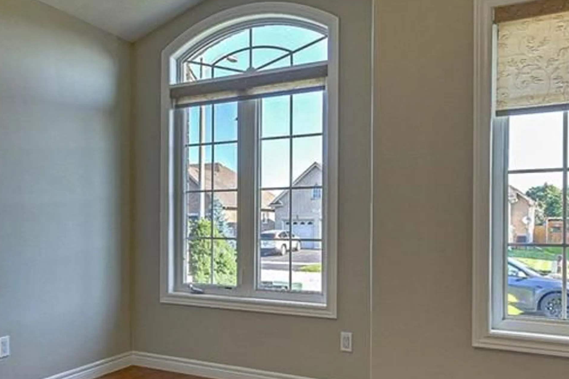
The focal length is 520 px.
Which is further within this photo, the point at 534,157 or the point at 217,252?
the point at 217,252

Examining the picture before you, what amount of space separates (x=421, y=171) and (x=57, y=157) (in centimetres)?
233

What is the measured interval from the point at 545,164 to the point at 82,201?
2.88 m

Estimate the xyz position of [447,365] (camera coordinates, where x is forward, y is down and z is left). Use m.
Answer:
(2.67, 0.90, -0.82)

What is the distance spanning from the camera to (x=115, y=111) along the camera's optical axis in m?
3.97

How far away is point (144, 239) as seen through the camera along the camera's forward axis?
13.2 ft

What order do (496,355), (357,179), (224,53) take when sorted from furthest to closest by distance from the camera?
(224,53)
(357,179)
(496,355)

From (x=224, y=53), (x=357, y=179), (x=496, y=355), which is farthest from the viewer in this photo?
(x=224, y=53)

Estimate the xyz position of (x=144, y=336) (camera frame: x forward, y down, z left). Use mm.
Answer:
(3978, 1175, 1115)

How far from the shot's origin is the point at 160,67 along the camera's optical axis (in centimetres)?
407

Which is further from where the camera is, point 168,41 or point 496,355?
point 168,41

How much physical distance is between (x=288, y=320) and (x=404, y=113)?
5.16 feet

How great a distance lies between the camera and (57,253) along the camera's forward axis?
3.39m

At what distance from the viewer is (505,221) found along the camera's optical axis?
2.69m

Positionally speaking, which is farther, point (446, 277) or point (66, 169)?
point (66, 169)

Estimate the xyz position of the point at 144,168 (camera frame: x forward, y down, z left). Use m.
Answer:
(4.08, -0.16, 1.13)

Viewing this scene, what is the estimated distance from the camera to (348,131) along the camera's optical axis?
11.3ft

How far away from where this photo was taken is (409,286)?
2772 mm

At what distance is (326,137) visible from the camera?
140 inches

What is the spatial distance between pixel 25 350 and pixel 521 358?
112 inches

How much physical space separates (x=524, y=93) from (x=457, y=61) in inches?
13.8

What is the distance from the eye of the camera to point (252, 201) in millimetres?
3782

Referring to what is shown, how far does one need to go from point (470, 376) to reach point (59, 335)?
2567 millimetres
